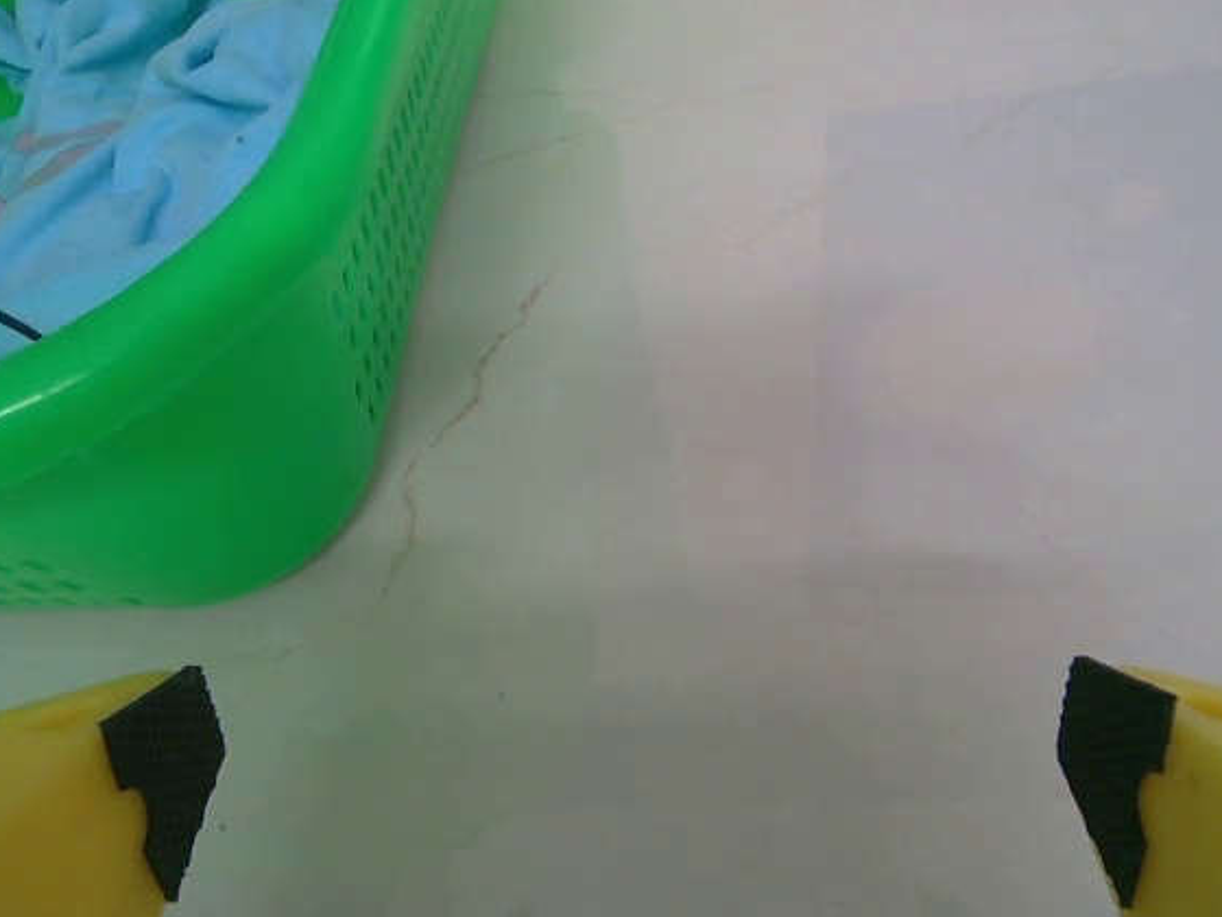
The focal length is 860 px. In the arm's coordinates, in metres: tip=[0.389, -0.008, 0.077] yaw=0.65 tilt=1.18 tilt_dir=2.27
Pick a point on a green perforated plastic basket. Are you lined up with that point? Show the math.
Green perforated plastic basket: at (169, 450)
Where the gripper would land if lowered straight down: (680, 860)
Gap right in the image ≈ -0.067 m
Gap up in the image ≈ 0.039 m
Image right, in the arm's axes = (cos(yaw), sin(yaw)) = (cos(0.65), sin(0.65)) = (0.796, 0.605)
Image up, in the arm's axes = (-sin(yaw), cos(yaw)) = (-0.605, 0.796)
Move = gap right × image right + gap up × image up = -0.067 × (0.796, 0.605) + 0.039 × (-0.605, 0.796) = (-0.077, -0.009) m
New position = tip + move = (0.389, -0.008) + (-0.077, -0.009) = (0.312, -0.017) m
Distance to move = √((-0.077)² + (-0.009)²) = 0.078 m
Lined up (within 0.02 m)? 0.078 ≥ 0.02, so no
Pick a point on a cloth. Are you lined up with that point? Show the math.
Cloth: at (160, 84)
Where the gripper would land if lowered straight down: (680, 860)
Gap right in the image ≈ -0.119 m
Gap up in the image ≈ 0.164 m
Image right, in the arm's axes = (cos(yaw), sin(yaw)) = (cos(0.65), sin(0.65)) = (0.796, 0.605)
Image up, in the arm's axes = (-sin(yaw), cos(yaw)) = (-0.605, 0.796)
Move = gap right × image right + gap up × image up = -0.119 × (0.796, 0.605) + 0.164 × (-0.605, 0.796) = (-0.194, 0.059) m
New position = tip + move = (0.389, -0.008) + (-0.194, 0.059) = (0.195, 0.051) m
Distance to move = √((-0.194)² + 0.059²) = 0.203 m
Lined up (within 0.02 m)? 0.203 ≥ 0.02, so no
